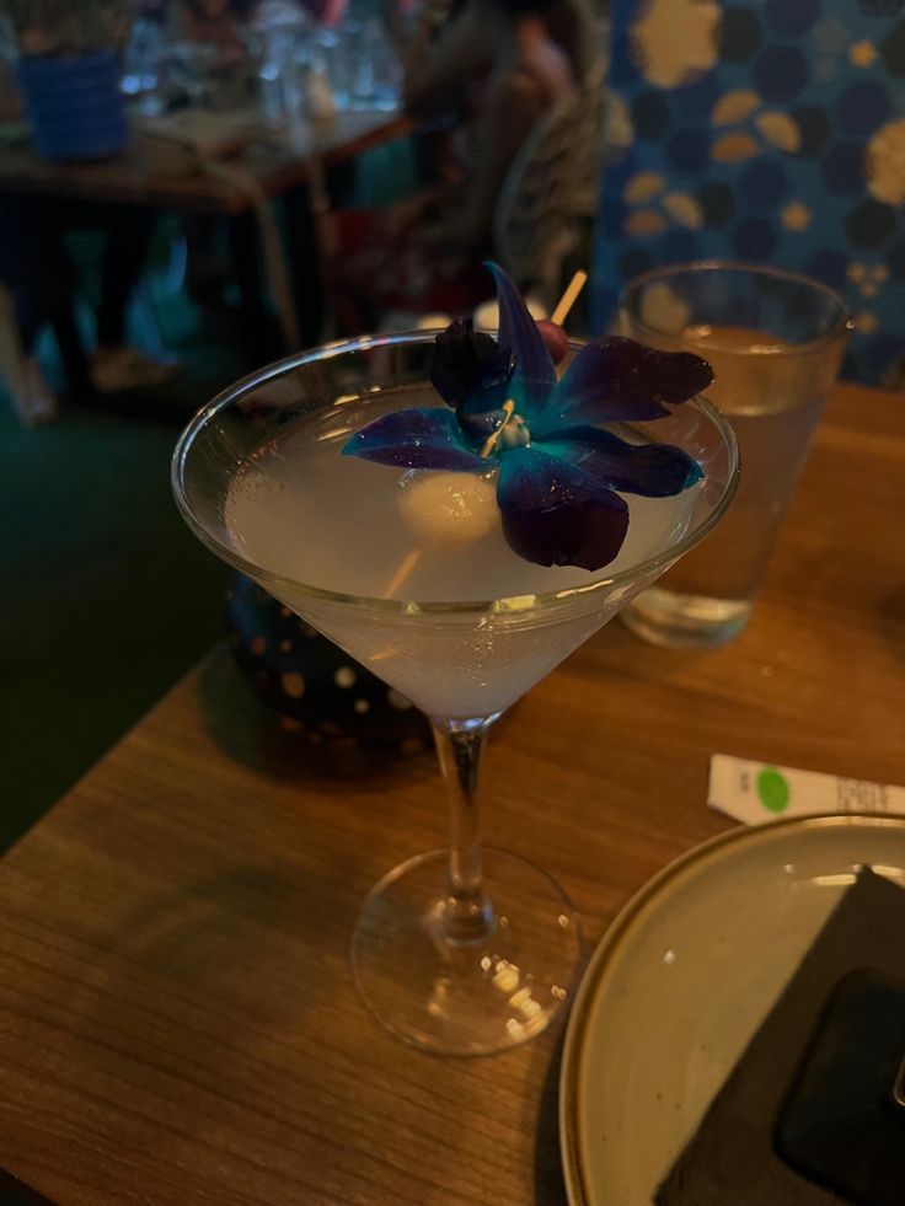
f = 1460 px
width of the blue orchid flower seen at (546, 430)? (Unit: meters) 0.073 m
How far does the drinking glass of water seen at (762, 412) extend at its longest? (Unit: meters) 0.109 m
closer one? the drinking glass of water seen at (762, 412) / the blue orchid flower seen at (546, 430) the blue orchid flower
